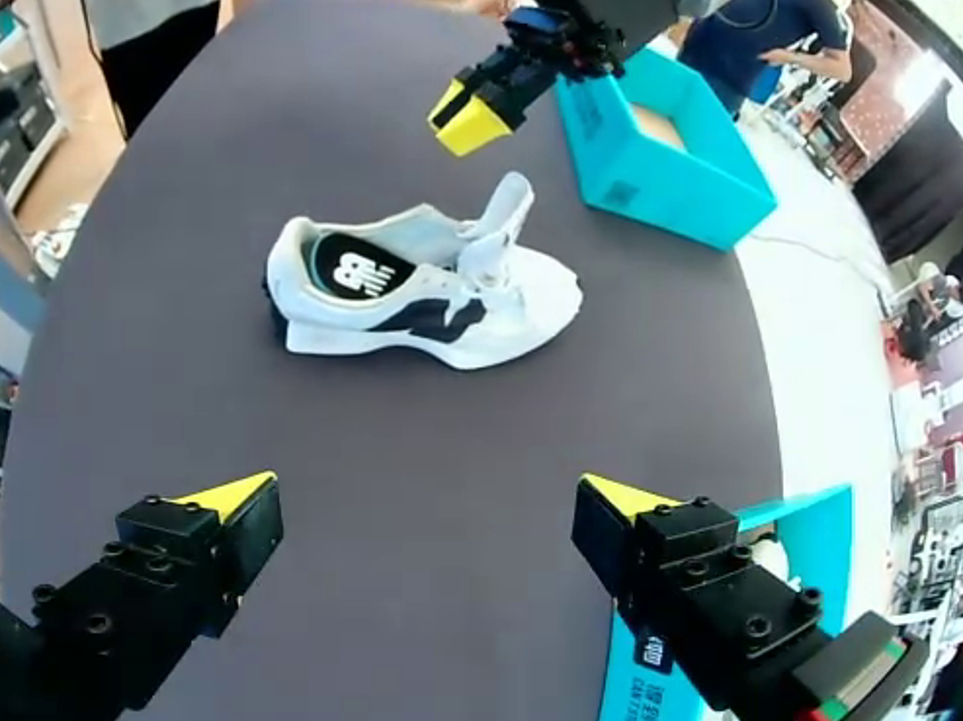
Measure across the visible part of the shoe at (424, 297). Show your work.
Physical size ~ 13.1 cm
Opposite edges: (407, 212), (437, 358)
Size in pixels = sqrt((437 - 407)**2 + (358 - 212)**2) = 149 px
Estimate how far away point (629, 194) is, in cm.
47.7
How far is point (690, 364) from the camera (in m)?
0.44
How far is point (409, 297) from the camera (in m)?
0.29
